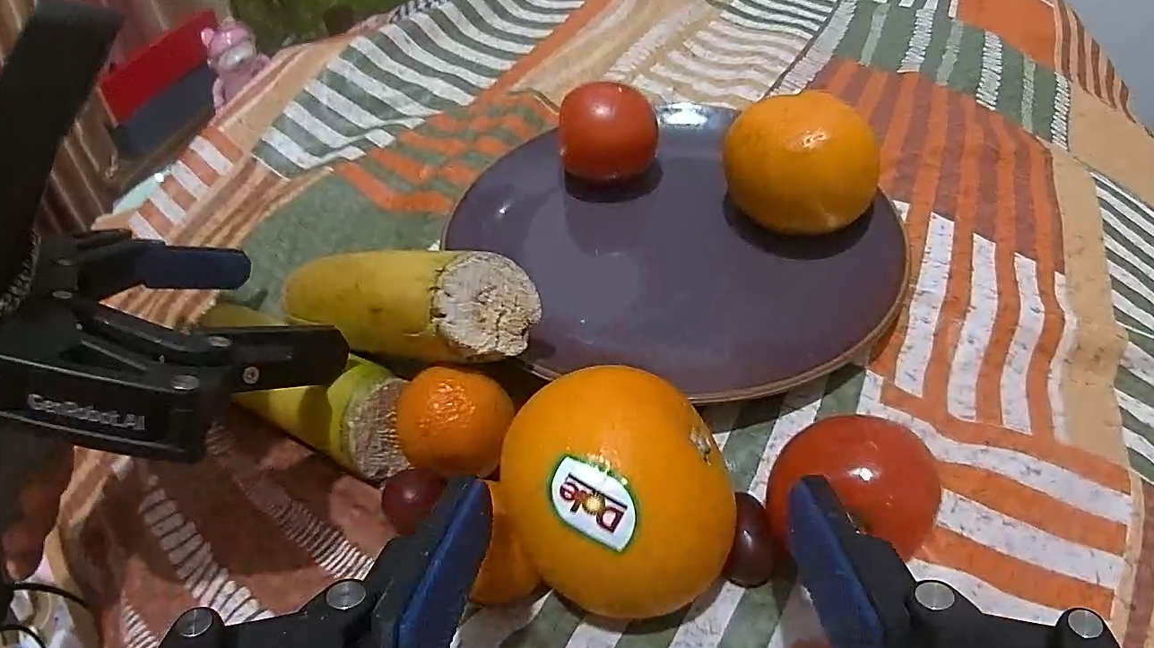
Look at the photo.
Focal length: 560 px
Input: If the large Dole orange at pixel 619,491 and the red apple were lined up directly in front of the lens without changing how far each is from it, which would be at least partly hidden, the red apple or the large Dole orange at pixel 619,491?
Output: The red apple.
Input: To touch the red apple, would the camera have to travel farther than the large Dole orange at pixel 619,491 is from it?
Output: Yes.
